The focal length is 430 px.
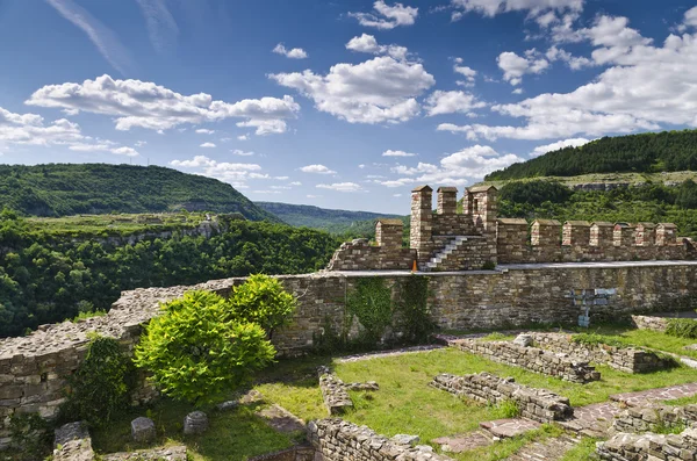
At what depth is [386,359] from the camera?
10.1m

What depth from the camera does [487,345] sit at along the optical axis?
10.0m

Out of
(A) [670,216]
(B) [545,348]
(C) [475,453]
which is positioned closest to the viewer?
(C) [475,453]

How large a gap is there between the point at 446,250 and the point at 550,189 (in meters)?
44.2

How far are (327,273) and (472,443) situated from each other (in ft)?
20.1

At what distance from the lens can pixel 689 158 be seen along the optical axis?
200 ft

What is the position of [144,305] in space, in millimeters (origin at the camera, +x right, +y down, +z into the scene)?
(-4543, 1683, 9484)

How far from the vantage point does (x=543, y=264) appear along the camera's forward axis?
43.9 ft

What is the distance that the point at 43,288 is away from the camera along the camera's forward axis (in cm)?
4038

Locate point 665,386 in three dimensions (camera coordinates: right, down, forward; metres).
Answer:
(5.82, 2.86, 7.83)

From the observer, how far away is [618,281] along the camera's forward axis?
44.0 ft

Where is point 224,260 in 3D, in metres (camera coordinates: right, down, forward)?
(-13.44, 3.28, 46.22)

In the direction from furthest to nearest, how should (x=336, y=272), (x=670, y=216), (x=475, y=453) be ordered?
1. (x=670, y=216)
2. (x=336, y=272)
3. (x=475, y=453)

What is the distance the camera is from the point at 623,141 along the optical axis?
235ft

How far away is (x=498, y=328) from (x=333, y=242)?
3011 centimetres

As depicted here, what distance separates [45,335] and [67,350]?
1342mm

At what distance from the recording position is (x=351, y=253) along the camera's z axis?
39.3 ft

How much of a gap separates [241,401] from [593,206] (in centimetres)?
5033

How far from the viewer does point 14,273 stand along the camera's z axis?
4047cm

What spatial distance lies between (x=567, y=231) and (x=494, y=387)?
8592mm

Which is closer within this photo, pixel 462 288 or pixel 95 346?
pixel 95 346

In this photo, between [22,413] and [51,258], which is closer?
[22,413]

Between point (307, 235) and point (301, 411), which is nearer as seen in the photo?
point (301, 411)
